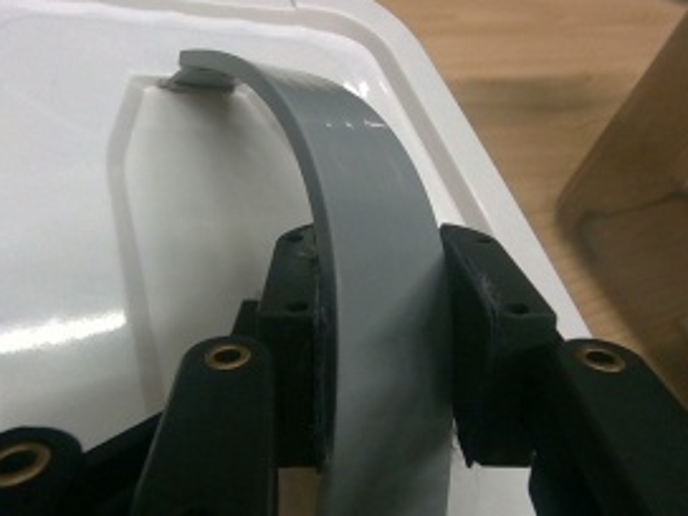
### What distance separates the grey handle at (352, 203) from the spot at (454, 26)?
11.8in

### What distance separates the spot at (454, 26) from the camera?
13.7in

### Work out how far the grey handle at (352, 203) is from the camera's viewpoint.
3.5in

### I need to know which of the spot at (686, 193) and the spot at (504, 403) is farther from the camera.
the spot at (686, 193)

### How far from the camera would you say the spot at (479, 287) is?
3.3in

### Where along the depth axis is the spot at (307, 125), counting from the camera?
3.8in

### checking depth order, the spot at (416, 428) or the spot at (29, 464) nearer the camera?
the spot at (29, 464)

